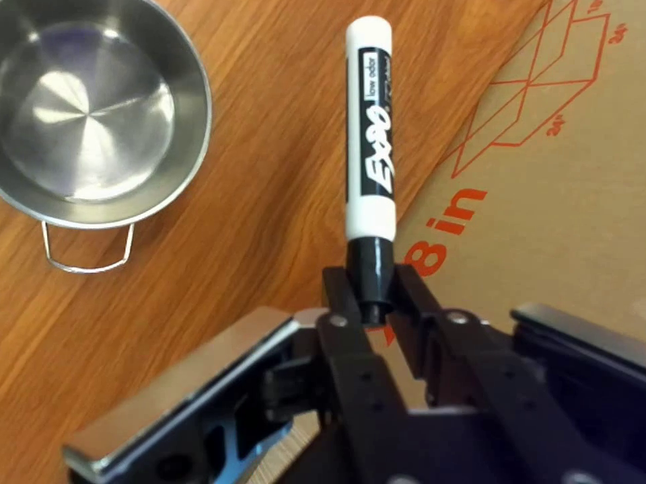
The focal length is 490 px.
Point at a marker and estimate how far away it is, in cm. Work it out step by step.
Position in the image: (371, 209)
Edges: (346, 171), (393, 171)
Apparent span = 393 − 346 = 47 px
True span ≈ 1.7 cm
Depth = focal length × true span / apparent span = 490 × 1.7 / 47 = 17.7 cm
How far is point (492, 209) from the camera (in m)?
0.290
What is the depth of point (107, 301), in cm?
27.0
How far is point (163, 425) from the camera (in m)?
0.090
